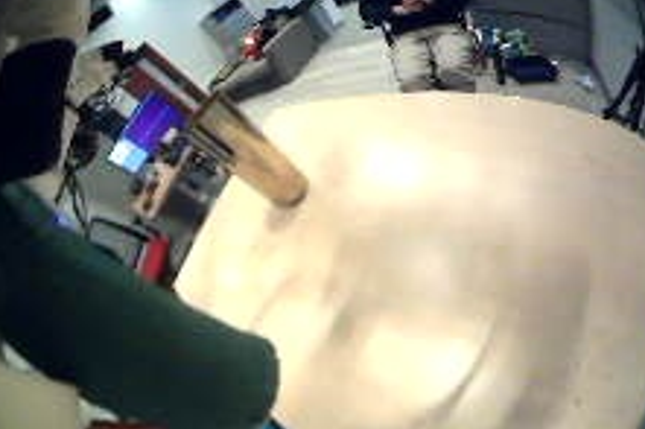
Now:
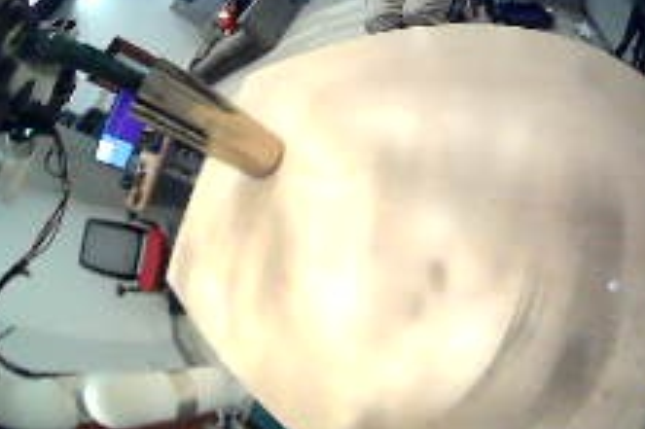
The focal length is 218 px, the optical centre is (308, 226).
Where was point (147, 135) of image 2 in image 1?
[164, 147]
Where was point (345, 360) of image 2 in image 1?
[348, 372]
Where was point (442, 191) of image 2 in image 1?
[439, 237]
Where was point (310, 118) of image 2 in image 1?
[333, 161]
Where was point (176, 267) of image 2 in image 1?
[187, 279]
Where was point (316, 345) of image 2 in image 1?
[323, 359]
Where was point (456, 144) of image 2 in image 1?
[454, 200]
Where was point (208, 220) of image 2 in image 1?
[226, 238]
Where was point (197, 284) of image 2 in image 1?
[210, 298]
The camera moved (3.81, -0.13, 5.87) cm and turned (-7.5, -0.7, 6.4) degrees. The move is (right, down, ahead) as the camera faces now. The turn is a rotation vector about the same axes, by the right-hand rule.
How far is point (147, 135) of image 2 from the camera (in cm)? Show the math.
In image 1: (164, 147)
Lens distortion: too large to triangulate
Depth ≈ 154.7 cm
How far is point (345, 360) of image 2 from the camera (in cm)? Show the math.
In image 1: (348, 372)
Lens distortion: too large to triangulate
Depth ≈ 25.7 cm
